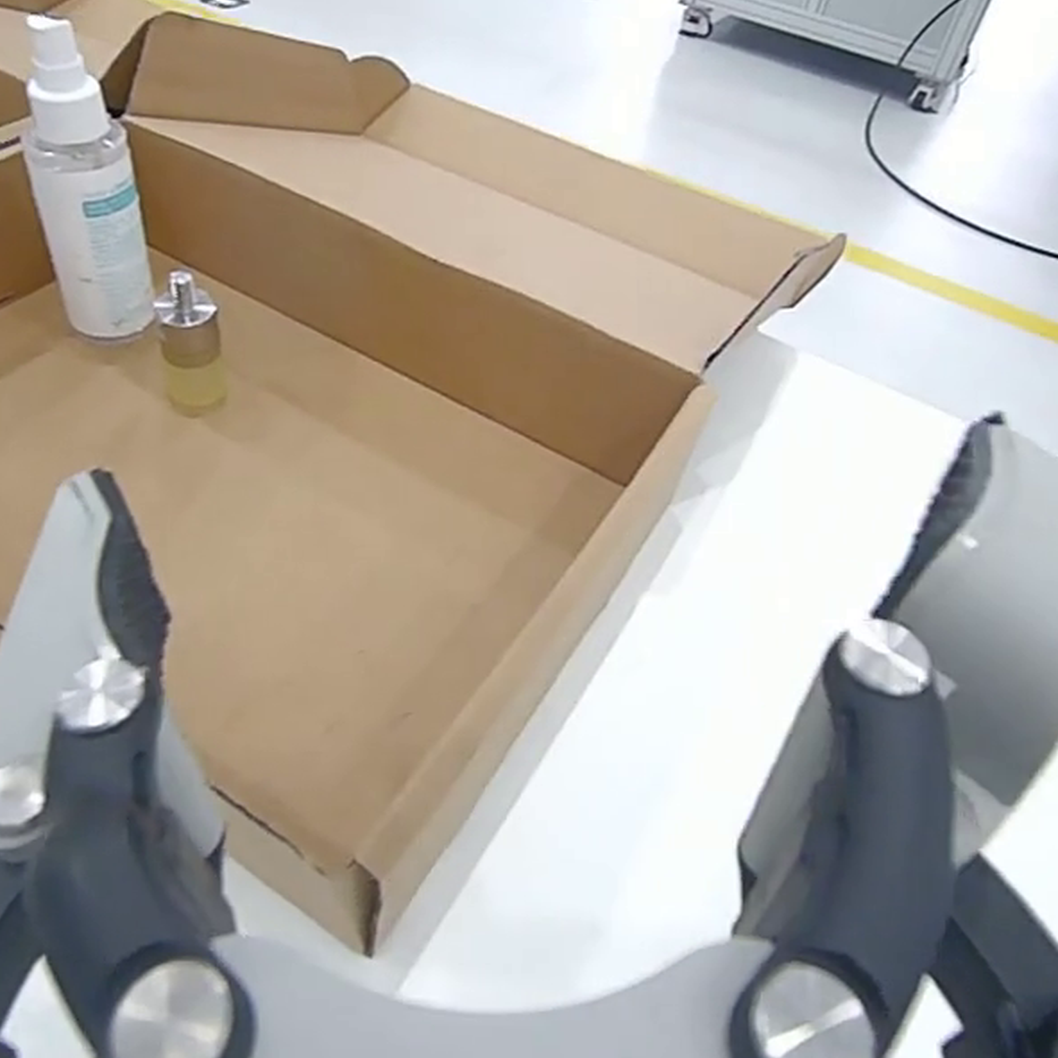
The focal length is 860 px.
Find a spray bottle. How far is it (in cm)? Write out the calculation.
Position in the image: (79, 151)
Edges: (49, 18), (113, 340)
Size in the image = sqrt((113 - 49)**2 + (340 - 18)**2) = 328 px
True size ~ 13.5 cm
Depth = focal length * true size / size in the image = 860 * 13.5 / 328 = 35.4 cm
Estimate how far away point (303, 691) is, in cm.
28.6
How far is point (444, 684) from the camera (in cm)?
29.5
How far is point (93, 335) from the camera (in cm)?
39.0
